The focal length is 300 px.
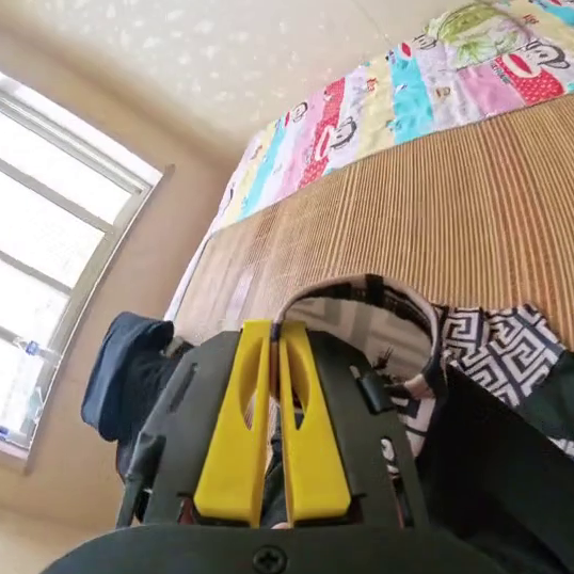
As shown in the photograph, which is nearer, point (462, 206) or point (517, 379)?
point (517, 379)

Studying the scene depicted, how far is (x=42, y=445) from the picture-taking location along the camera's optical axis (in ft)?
3.954

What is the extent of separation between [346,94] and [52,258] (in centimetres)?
193.6

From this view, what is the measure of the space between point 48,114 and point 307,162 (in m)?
1.973

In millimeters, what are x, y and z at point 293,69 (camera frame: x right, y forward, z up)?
(55, 1470, 1226)

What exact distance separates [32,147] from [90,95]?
0.550 meters

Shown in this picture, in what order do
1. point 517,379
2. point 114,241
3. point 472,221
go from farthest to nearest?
point 114,241 → point 472,221 → point 517,379

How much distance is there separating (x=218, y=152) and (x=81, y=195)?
41.12 inches

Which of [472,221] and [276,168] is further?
[276,168]

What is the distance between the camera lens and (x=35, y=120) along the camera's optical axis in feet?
5.005

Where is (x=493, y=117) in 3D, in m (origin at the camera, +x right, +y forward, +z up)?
(0.522, 0.602, 0.444)

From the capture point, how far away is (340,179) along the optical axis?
2.964 ft

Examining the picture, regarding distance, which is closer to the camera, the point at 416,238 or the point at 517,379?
the point at 517,379

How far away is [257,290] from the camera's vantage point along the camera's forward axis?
0.900 metres

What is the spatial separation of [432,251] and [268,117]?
5.464 ft

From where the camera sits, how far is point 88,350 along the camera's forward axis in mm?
1520

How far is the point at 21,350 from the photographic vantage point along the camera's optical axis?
1.349m

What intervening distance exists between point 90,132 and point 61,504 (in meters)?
2.453

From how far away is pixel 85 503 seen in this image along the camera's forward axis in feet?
4.123

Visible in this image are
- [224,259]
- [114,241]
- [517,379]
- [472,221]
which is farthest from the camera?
[114,241]

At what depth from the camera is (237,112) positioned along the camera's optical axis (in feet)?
5.910

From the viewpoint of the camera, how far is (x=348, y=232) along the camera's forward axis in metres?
0.751

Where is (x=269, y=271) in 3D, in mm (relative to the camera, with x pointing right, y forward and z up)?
(-53, 911, 48)
